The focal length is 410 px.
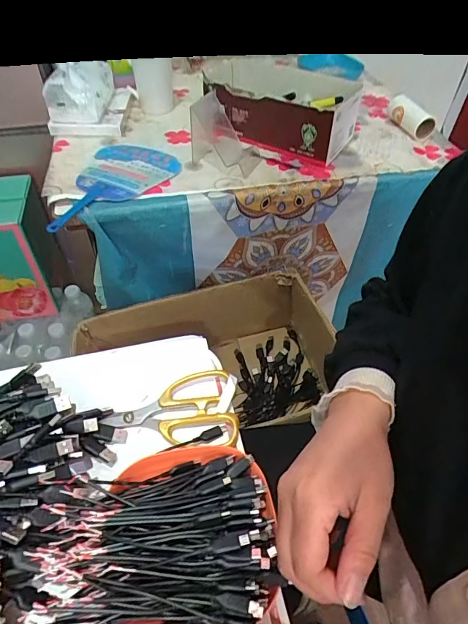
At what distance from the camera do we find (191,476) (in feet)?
1.166

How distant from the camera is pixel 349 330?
1.300 ft

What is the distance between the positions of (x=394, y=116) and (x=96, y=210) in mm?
586

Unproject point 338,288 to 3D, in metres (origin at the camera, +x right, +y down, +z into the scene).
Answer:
(0.228, -0.050, 0.896)

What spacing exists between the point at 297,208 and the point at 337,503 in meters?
0.526

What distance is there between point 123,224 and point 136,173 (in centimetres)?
10.0

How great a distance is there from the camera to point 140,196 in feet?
2.081

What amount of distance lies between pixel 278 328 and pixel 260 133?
39.1 cm

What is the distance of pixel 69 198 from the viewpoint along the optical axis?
61.2 centimetres

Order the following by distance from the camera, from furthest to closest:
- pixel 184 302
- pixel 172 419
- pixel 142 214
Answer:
pixel 184 302
pixel 142 214
pixel 172 419

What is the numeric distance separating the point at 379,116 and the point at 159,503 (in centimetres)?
84.1

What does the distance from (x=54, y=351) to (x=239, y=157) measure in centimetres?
51.5

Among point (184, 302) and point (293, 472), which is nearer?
point (293, 472)

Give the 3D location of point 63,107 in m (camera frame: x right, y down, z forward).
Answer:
(-0.279, -0.336, 0.676)

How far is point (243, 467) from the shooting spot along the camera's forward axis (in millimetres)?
359

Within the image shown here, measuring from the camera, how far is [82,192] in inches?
24.38

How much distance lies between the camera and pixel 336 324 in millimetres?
986

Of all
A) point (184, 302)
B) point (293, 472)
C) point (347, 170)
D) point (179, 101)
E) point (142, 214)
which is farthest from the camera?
point (179, 101)

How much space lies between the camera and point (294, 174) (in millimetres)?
685

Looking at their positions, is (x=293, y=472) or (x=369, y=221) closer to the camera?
(x=293, y=472)

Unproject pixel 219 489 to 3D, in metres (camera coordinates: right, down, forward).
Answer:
(-0.012, 0.145, 0.336)

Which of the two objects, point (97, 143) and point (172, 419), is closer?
point (172, 419)

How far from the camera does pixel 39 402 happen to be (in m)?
0.380
